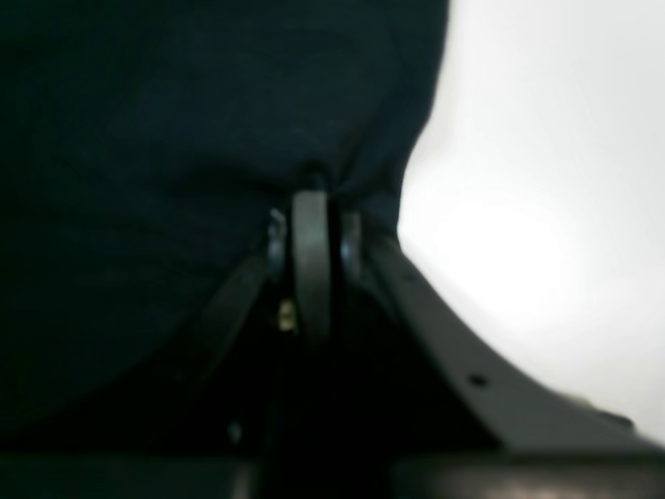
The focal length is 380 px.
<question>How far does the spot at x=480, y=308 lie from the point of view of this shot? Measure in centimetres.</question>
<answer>About 12.8 centimetres.</answer>
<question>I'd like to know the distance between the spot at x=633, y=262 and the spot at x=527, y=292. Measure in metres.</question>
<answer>My estimate is 0.037 metres.</answer>
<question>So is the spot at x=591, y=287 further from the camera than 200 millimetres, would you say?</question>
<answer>No</answer>
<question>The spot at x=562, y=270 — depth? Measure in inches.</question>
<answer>Maybe 5.0 inches.</answer>
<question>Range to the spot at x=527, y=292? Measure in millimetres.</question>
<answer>127 millimetres from the camera.</answer>
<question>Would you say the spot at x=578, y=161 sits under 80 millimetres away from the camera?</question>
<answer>No</answer>
